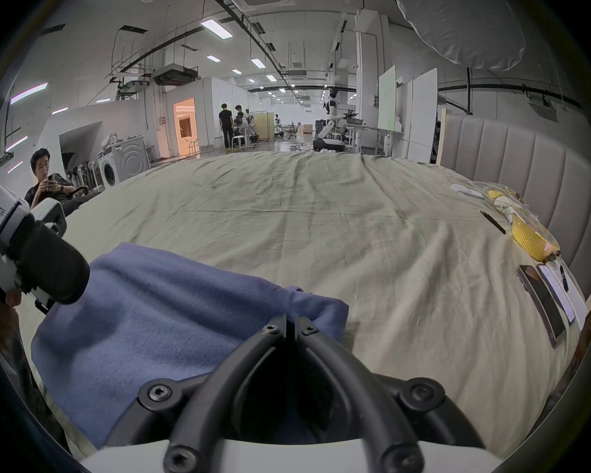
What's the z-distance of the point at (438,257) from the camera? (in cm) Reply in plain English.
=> From the viewpoint of this photo, the point at (438,257) is 19.1 cm away.
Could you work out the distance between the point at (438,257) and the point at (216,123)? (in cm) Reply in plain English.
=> The real-world distance between the point at (438,257) and the point at (216,123) is approximately 757.4 cm.
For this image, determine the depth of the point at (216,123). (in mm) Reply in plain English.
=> The camera is separated from the point at (216,123) by 5628 mm.
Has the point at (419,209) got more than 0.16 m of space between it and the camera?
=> yes
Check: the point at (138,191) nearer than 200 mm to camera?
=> no
